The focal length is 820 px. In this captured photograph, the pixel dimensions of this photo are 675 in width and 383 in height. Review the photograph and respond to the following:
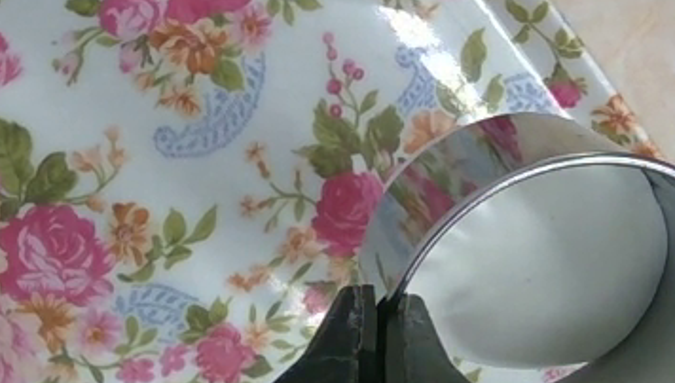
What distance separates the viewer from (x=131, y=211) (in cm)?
23.4

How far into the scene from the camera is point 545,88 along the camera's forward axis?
0.26m

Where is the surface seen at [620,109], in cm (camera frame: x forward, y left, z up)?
(25.0, -8.8, 2.5)

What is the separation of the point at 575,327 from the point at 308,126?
10.7 centimetres

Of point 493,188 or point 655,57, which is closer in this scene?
point 493,188

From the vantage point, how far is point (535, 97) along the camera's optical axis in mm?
258

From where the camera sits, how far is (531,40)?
0.824 ft

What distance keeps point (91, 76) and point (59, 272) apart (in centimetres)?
5.5

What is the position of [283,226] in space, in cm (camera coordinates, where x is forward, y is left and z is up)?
(24.3, 1.6, -1.0)

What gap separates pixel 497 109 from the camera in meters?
0.26

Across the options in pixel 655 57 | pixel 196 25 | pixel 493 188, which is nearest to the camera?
pixel 493 188

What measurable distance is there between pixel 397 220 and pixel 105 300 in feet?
0.38

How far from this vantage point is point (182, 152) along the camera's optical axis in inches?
9.27

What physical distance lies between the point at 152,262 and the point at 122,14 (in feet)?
0.23

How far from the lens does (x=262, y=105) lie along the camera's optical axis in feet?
0.78

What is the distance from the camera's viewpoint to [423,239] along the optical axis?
13.7 cm

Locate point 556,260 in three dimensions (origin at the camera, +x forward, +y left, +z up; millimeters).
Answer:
(159, -43, -14)

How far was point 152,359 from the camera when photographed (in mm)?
239

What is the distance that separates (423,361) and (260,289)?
0.465 feet

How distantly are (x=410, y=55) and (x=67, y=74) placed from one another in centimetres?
9.8

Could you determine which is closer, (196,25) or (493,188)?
(493,188)

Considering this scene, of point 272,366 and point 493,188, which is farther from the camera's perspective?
point 272,366

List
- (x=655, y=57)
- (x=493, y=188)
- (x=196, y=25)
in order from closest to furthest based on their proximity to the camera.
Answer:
(x=493, y=188)
(x=196, y=25)
(x=655, y=57)
